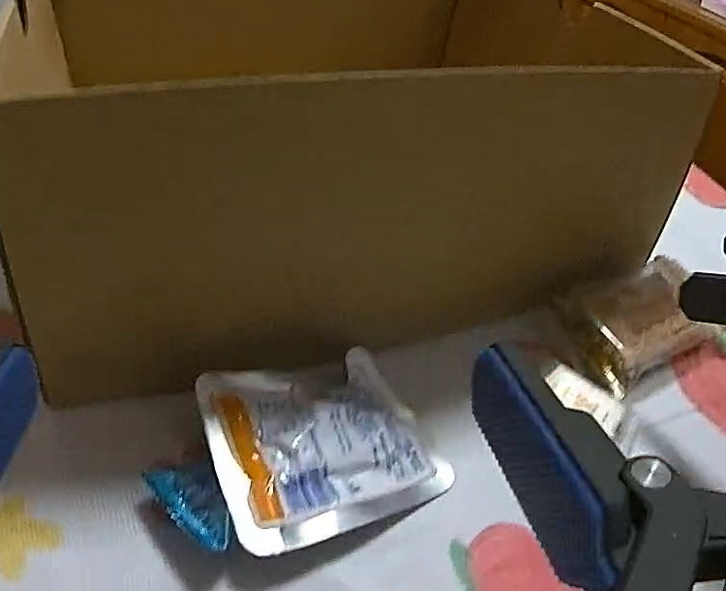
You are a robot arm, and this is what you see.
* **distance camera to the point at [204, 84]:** 13.3 centimetres
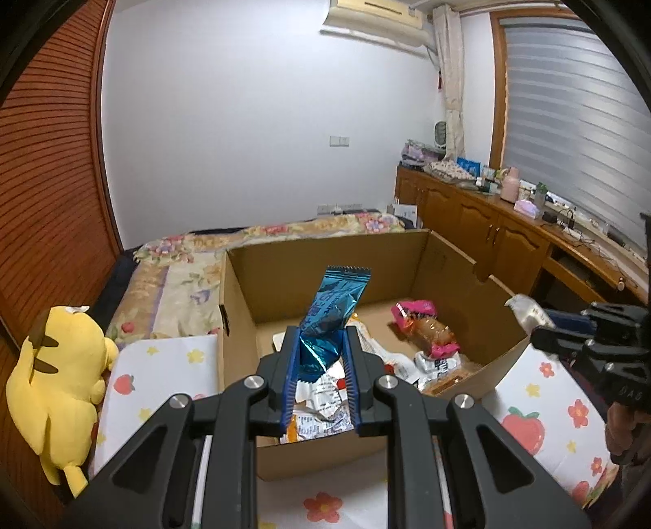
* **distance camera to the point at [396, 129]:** 192.3 centimetres
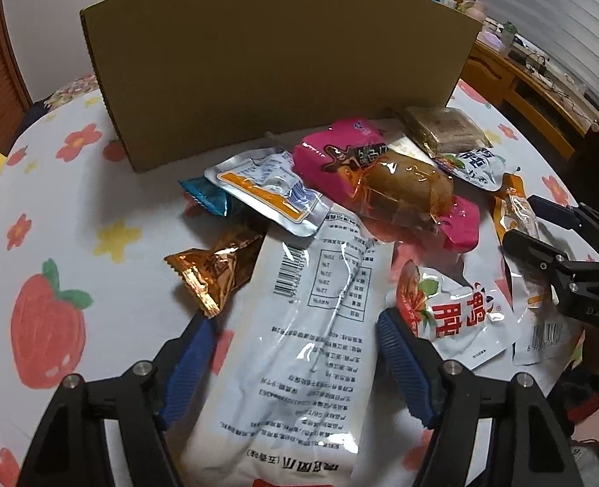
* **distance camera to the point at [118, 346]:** 10.6 centimetres
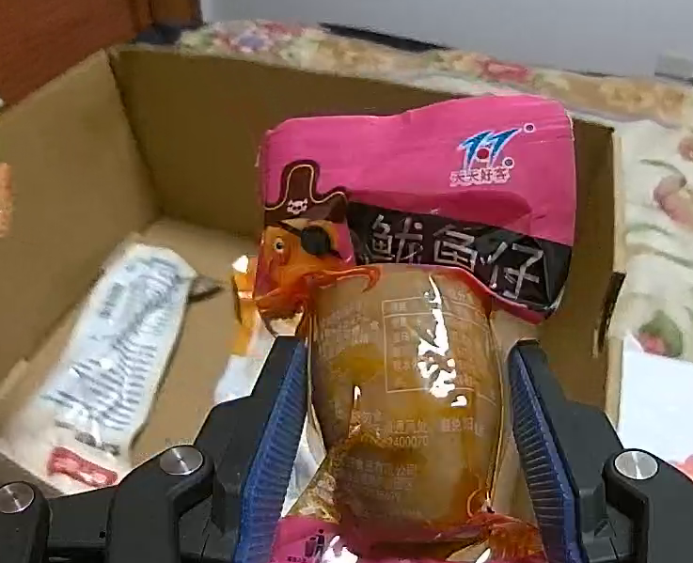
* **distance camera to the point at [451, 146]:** 11.6 centimetres
